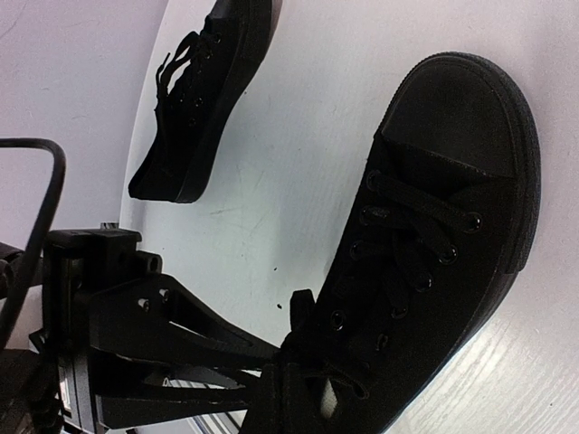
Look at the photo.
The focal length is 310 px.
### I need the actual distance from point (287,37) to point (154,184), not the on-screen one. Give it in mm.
187mm

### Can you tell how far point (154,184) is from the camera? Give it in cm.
29.1cm

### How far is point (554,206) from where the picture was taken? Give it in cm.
10.9cm

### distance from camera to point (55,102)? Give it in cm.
42.5cm

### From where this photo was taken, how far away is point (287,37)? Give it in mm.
236mm

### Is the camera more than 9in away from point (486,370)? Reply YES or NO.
NO

